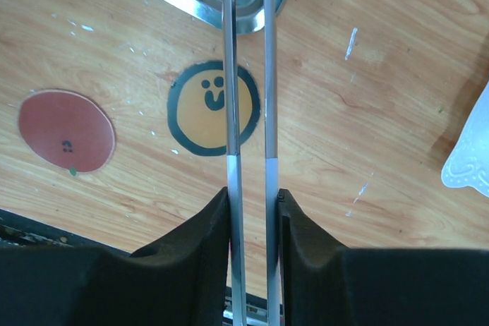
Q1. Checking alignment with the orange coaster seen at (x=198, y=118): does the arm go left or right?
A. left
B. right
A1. A

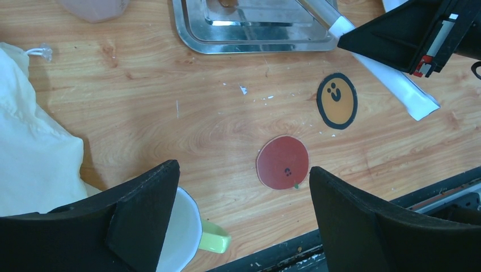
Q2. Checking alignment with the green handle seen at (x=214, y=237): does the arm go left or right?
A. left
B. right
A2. A

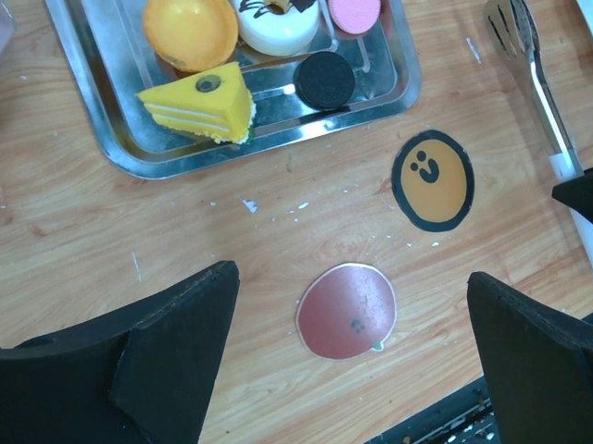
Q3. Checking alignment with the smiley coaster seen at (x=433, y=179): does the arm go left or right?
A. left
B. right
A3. B

